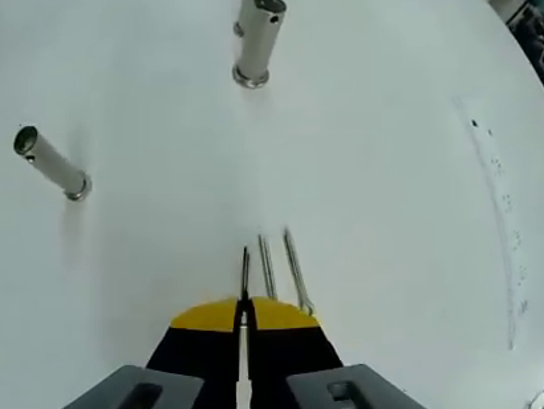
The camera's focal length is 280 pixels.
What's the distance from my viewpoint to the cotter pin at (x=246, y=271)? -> 0.151 metres
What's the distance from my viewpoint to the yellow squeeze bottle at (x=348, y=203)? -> can't see any yellow squeeze bottle
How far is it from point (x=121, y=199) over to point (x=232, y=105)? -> 0.092 metres
